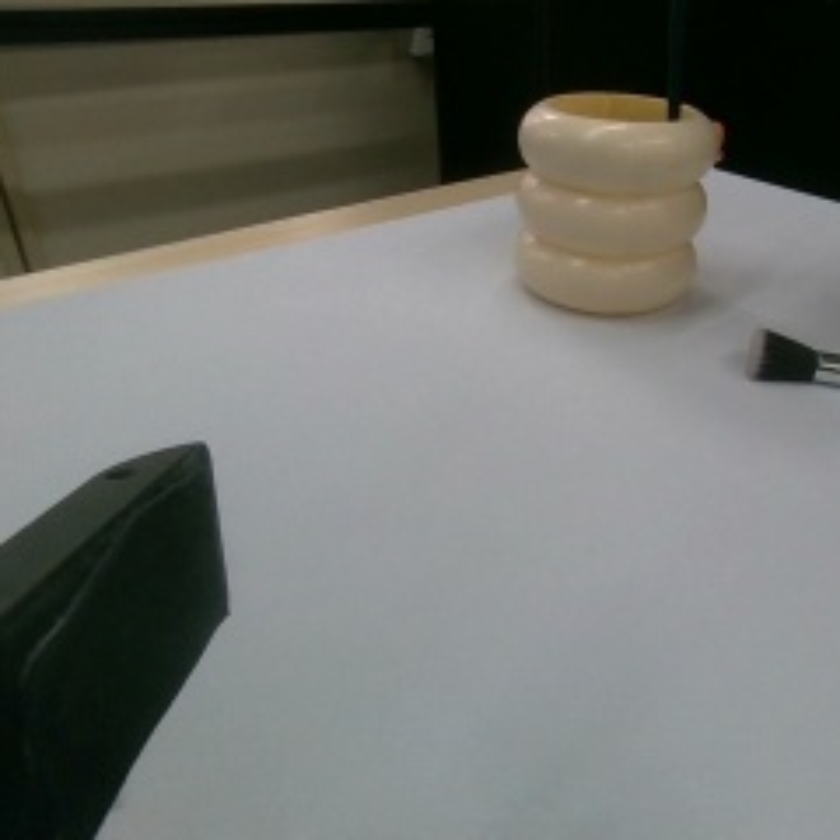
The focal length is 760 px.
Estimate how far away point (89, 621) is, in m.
0.065
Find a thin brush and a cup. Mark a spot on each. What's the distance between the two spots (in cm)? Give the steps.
Thin brush: pixel (785, 358), depth ≈ 35.2 cm
Cup: pixel (610, 197), depth ≈ 37.4 cm
Difference across the image ≈ 11.3 cm
Depth difference = 37.4 - 35.2 = 2.2 cm
Straight-line distance = √(difference across the image² + depth difference²) = √(11.3² + 2.2²) = 11.5 cm
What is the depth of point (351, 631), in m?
0.218
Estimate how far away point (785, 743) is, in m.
0.193
